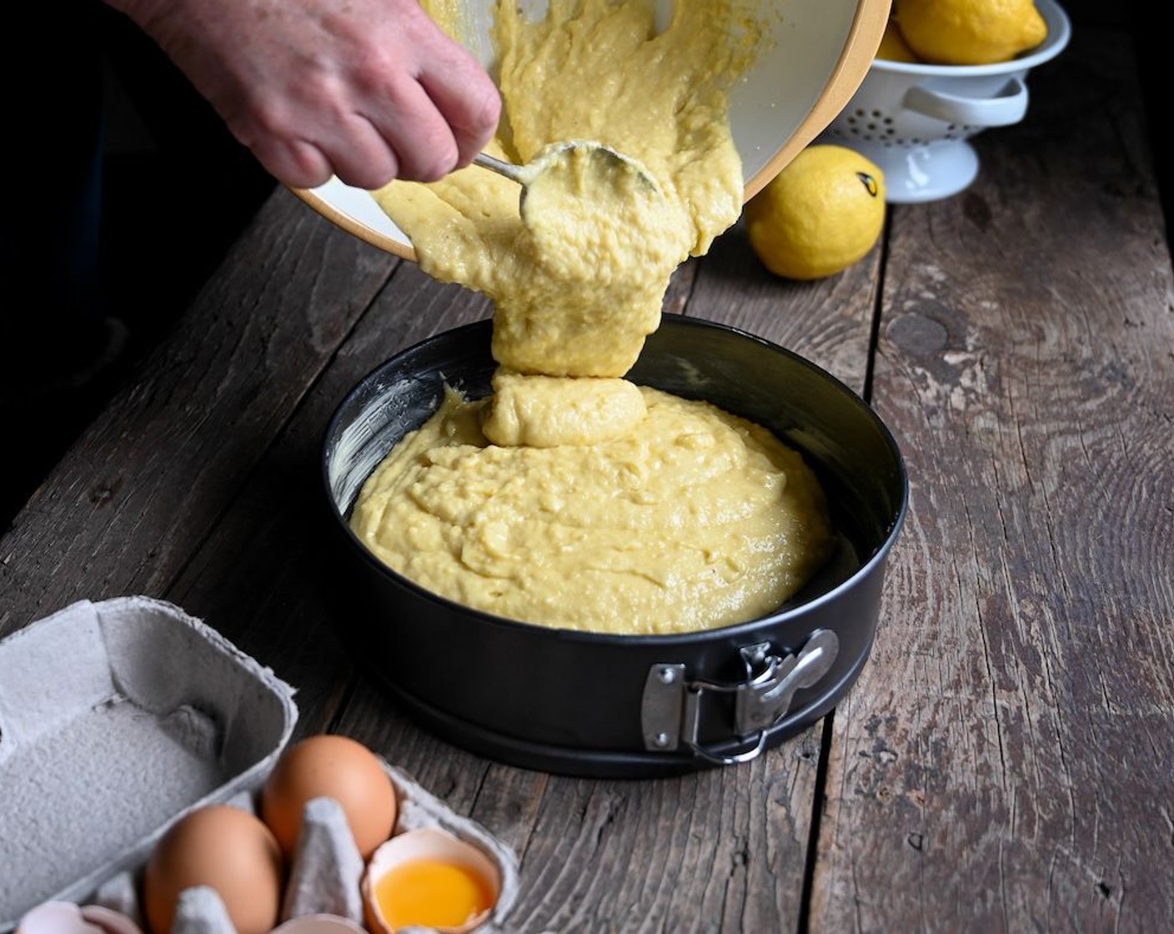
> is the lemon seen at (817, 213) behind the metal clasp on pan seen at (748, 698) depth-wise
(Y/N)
Y
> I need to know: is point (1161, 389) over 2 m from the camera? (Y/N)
N
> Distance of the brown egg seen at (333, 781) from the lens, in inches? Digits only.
25.4
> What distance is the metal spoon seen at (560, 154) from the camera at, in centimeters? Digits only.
75.9
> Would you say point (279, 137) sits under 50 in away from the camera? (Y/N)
Y
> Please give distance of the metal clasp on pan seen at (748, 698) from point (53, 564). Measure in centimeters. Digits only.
30.5
